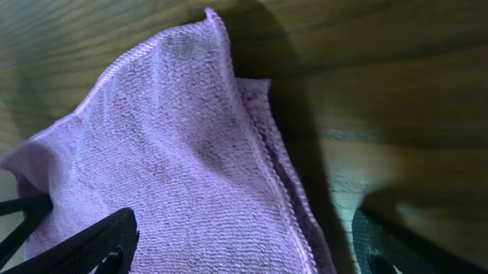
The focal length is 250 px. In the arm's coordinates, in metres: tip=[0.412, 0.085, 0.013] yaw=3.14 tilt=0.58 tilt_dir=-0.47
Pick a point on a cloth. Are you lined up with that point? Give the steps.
Cloth: at (165, 148)
Going straight down, the gripper lands at: (261, 208)
Gap right in the picture ~ -0.058 m
Gap up in the picture ~ 0.021 m
Picture right, in the arm's axes = (cos(yaw), sin(yaw)) = (cos(3.14), sin(3.14)) = (-1.000, 0.002)
Picture up, in the arm's axes = (-sin(yaw), cos(yaw)) = (-0.002, -1.000)
Move = gap right * picture right + gap up * picture up = -0.058 * (-1.000, 0.002) + 0.021 * (-0.002, -1.000) = (0.058, -0.021) m
New position = tip + move = (0.412, 0.085) + (0.058, -0.021) = (0.470, 0.064) m
Distance to move = sqrt(0.058**2 + (-0.021)**2) = 0.062 m
Lined up (within 0.02 m)? 0.062 >= 0.02, so no
